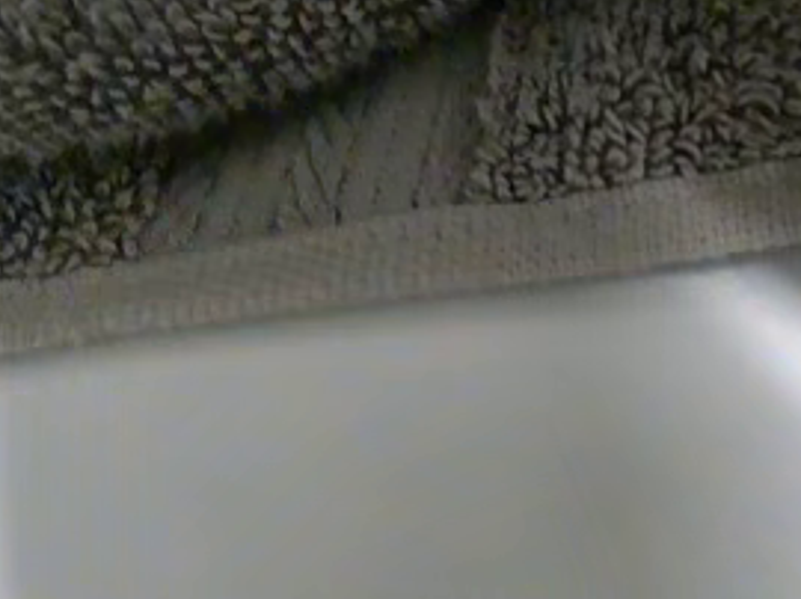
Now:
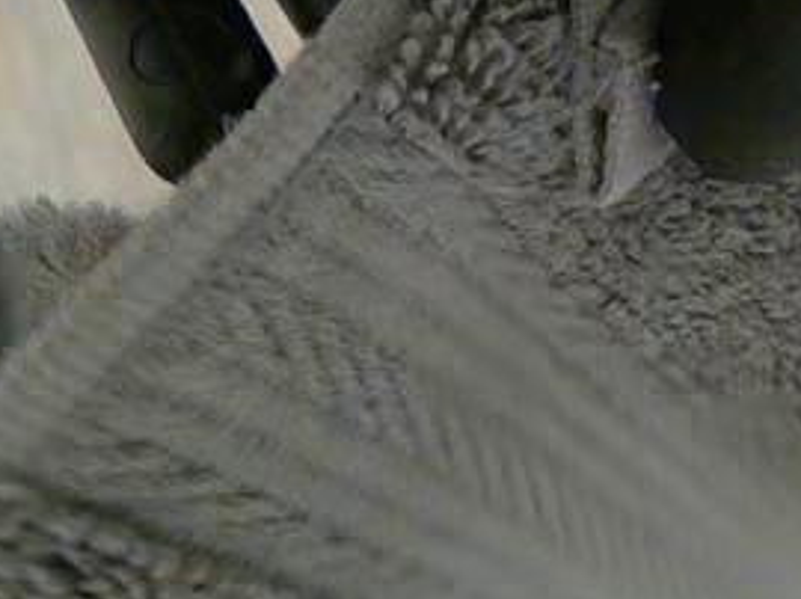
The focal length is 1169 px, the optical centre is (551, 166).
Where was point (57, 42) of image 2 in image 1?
out of view
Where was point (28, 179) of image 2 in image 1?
out of view
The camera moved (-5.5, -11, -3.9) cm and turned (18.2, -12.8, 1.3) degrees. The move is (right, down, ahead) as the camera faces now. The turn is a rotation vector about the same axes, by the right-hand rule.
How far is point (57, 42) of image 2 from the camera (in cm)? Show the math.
Same point in image 1: out of view, so can't triangulate
Depth ≈ 61.5 cm
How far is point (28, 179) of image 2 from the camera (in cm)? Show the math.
Same point in image 1: out of view, so can't triangulate
Depth ≈ 62.6 cm
